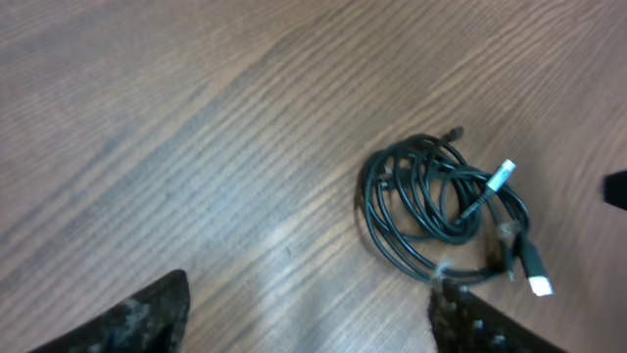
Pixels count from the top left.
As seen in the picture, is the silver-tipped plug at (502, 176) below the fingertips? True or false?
false
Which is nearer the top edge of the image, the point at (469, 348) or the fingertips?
the fingertips
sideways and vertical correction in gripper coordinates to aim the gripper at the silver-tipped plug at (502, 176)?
right: 15.5 cm, down: 4.1 cm
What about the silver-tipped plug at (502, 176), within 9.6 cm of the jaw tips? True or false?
false
